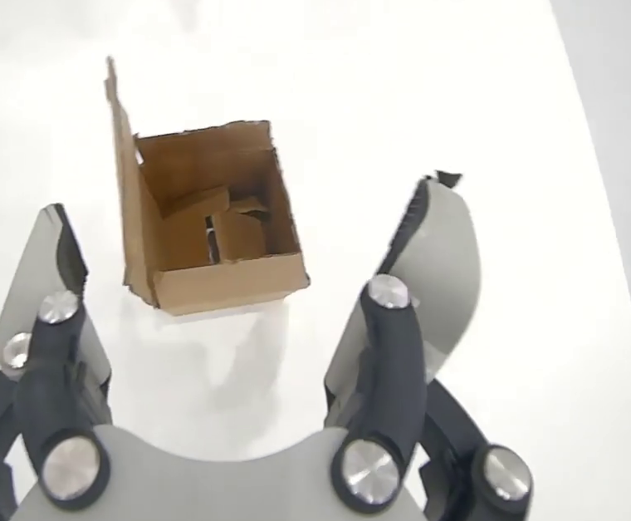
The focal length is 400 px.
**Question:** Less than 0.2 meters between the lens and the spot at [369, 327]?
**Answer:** Yes.

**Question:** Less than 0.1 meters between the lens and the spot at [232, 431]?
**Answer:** No.

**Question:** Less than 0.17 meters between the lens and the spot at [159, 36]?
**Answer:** No.

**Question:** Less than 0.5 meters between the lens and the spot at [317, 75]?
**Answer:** Yes.

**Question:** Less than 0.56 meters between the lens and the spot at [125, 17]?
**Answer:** Yes.

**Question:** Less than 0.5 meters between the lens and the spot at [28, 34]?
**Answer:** Yes.

